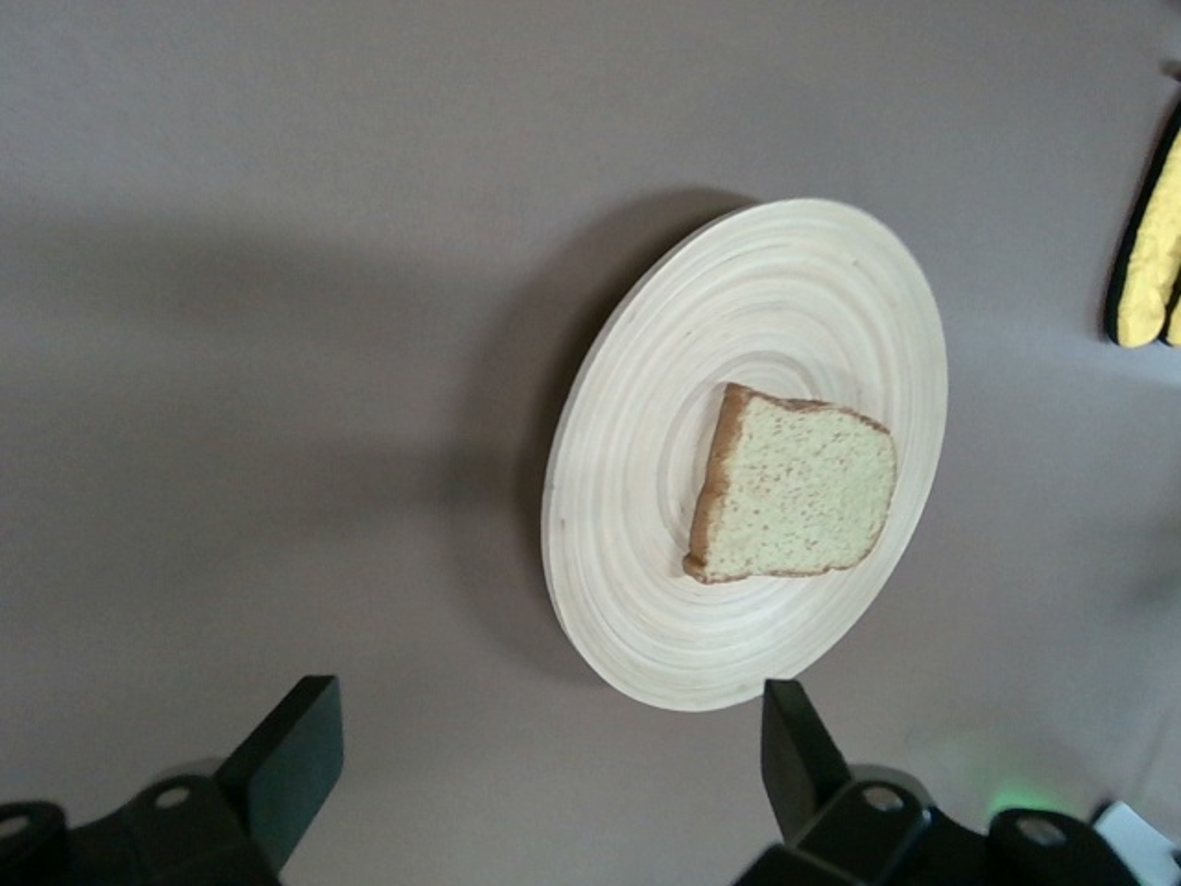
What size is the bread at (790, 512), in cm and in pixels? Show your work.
Real size ≈ 11.1 cm
Edges: (777, 574), (816, 402)
Apparent size = √((816 − 777)² + (574 − 402)²) = 176 px
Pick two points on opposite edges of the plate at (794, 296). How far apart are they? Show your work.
Real size ≈ 29.9 cm
Edges: (625, 693), (864, 214)
Apparent size = √((864 − 625)² + (693 − 214)²) = 535 px
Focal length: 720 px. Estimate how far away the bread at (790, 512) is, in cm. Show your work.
Distance = focal length × real size ÷ apparent size = 720 × 11.1 ÷ 176 = 45.4 cm
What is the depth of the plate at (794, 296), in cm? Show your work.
Distance = focal length × real size ÷ apparent size = 720 × 29.9 ÷ 535 = 40.2 cm
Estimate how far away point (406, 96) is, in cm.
29.1
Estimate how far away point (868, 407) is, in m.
0.474
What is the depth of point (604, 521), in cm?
37.8
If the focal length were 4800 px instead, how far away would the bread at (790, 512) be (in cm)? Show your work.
Distance = focal length × real size ÷ apparent size = 4800 × 11.1 ÷ 176 = 302.7 cm
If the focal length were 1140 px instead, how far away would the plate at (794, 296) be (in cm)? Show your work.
Distance = focal length × real size ÷ apparent size = 1140 × 29.9 ÷ 535 = 63.7 cm
